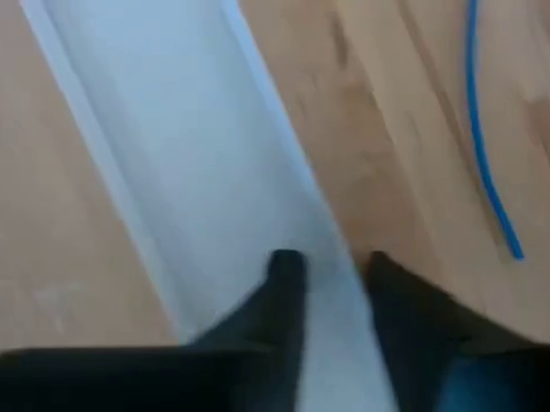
**Which is further into the scene, the spot at (519, 340) or the spot at (159, 163)?**
spot at (159, 163)

**Say the depth of the spot at (134, 34). [centimetres] A rough figure will do.**
10

**What's the camera's distance to the spot at (269, 58) (centimetres)? A rough figure will do.**
10

**distance from the spot at (269, 58) to the spot at (134, 34) (centimetres)? A rough figure will do.**
4

**What's the camera depth reading for the spot at (14, 272) (centimetres)? A rough figure will do.**
11

**What is the distance between the camera and the spot at (197, 299) (centimetres)? A rough figure will do.**
11

**Checking: how far is the spot at (324, 362) from my camera right now (centimetres)? A rough figure will do.**
11

